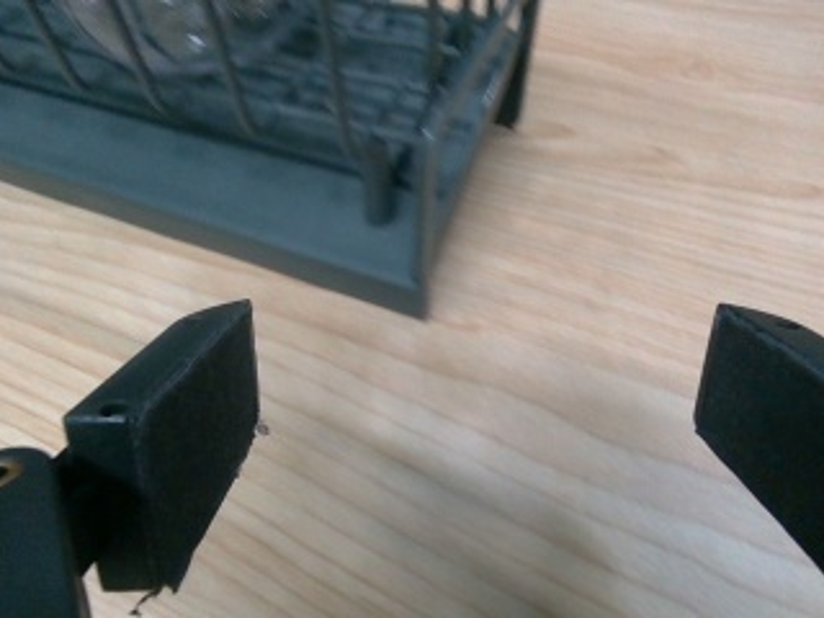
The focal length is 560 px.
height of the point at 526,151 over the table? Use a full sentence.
Relative to the table, the height of the point at 526,151 is 0.0 centimetres.
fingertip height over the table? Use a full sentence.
The tool tip's height over the table is 3.6 centimetres.
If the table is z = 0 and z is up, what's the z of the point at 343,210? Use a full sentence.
Measured up from the table, the point at 343,210 is at 1.8 centimetres.
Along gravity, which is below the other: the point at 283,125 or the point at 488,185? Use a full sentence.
Of the point at 283,125 and the point at 488,185, the point at 488,185 is lower.
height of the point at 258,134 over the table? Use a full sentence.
Measured up from the table, the point at 258,134 is at 2.6 centimetres.
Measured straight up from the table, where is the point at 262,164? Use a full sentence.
Relative to the table, the height of the point at 262,164 is 2.1 centimetres.
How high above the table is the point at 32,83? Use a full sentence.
The point at 32,83 is 2.5 centimetres above the table.
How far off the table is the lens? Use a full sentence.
The lens's height over the table is 13.3 centimetres.
